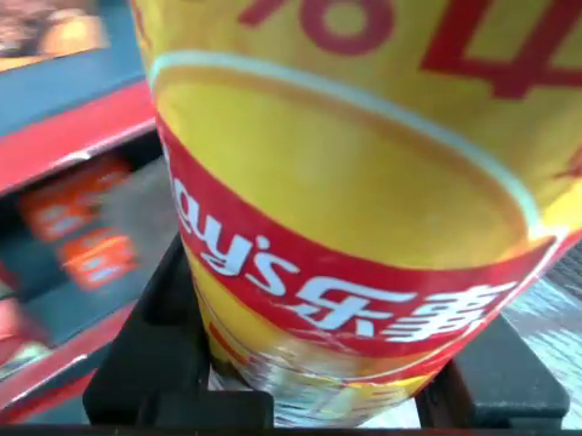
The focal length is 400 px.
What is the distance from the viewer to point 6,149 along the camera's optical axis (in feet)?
1.010

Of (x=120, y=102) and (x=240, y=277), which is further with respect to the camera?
(x=120, y=102)

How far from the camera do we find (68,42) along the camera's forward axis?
1.086ft

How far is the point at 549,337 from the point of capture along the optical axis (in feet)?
1.355

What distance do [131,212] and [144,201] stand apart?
16 mm

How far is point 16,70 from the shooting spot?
33.1 cm

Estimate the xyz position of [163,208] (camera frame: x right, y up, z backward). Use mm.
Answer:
(-121, 9, -373)

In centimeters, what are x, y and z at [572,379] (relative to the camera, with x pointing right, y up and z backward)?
(27.2, -15.7, -39.2)

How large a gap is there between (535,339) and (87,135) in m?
0.470

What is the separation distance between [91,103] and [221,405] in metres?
0.346

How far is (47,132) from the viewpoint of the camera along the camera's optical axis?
323 millimetres

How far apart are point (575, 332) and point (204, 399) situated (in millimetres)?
474

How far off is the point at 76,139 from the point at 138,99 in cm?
6.5

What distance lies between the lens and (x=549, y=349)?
40.7cm

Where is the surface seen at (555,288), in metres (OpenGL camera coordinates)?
(0.288, -0.077, -0.441)

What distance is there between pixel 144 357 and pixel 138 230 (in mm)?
309

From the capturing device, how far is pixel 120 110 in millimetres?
348

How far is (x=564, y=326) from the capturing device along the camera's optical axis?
0.421 meters

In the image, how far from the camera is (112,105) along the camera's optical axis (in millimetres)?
347
